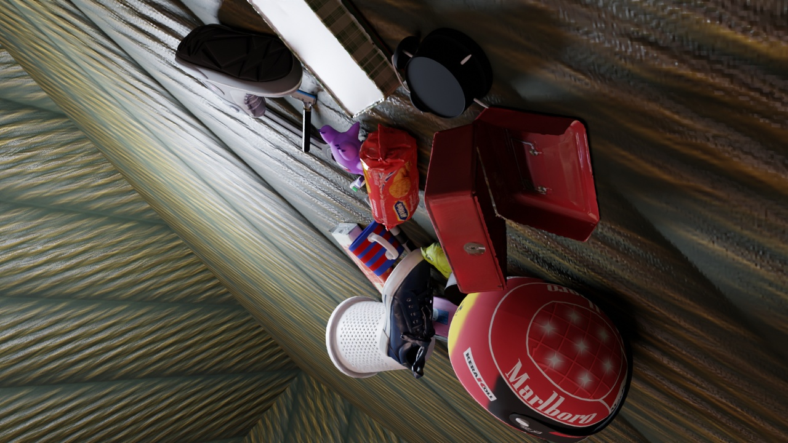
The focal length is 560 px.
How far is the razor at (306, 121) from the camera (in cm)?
90.8
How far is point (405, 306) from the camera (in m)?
0.983
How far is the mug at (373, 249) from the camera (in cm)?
102.8
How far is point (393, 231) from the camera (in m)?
0.997
